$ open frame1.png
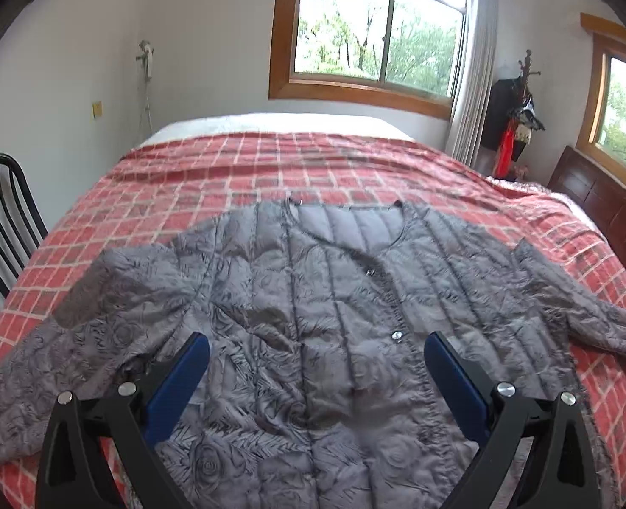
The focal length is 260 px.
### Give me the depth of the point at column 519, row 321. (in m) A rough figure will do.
Approx. 0.21 metres.

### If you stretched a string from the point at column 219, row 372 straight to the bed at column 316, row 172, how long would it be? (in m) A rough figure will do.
Approx. 0.41 metres.

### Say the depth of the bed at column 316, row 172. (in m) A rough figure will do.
Approx. 0.49 metres.

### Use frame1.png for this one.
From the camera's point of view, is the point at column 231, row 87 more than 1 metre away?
Yes.

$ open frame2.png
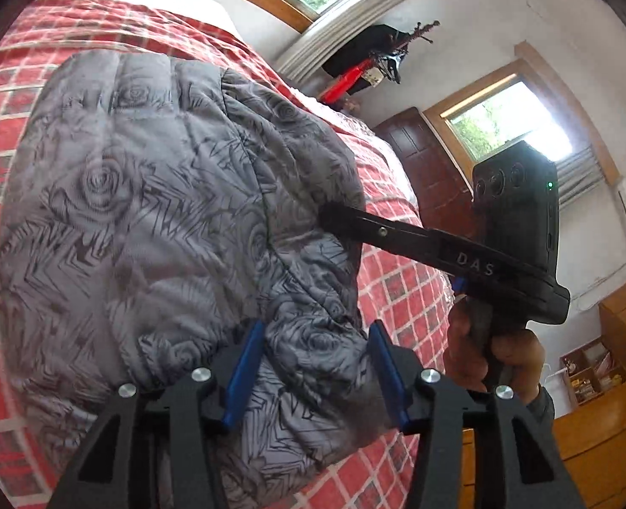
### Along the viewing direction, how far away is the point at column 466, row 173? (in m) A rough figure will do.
Approx. 2.06 metres.

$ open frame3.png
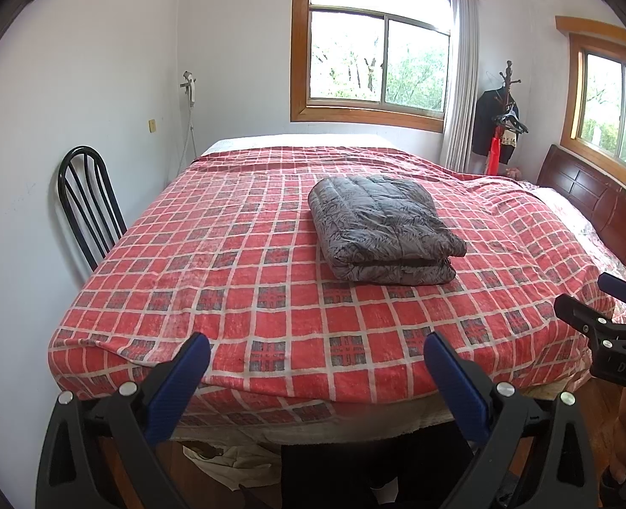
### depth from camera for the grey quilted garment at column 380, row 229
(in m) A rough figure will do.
Approx. 0.34 metres.

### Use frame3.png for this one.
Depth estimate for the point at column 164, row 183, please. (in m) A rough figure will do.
Approx. 1.84 metres.

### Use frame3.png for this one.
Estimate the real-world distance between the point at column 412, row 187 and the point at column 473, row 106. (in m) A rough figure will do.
Approx. 2.26 metres.

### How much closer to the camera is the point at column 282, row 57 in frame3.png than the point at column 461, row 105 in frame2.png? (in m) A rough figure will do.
0.35 metres.

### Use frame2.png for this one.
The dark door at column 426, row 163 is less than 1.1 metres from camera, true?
No.

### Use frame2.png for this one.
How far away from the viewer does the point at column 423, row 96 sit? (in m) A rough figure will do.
Approx. 2.14 metres.

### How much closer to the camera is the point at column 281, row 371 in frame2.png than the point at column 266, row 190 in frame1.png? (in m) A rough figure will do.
0.32 metres.

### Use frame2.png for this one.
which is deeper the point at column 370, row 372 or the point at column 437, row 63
The point at column 437, row 63.

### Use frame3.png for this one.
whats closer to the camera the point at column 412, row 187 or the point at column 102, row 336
The point at column 102, row 336.

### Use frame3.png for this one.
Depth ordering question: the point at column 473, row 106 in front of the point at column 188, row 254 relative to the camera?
No.

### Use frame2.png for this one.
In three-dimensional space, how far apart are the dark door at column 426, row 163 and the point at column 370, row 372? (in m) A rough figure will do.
Approx. 2.51 metres.

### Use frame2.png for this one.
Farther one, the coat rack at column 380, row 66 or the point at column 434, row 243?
The coat rack at column 380, row 66.

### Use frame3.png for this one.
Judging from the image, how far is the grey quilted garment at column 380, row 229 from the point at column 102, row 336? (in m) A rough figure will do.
Approx. 0.40 metres.

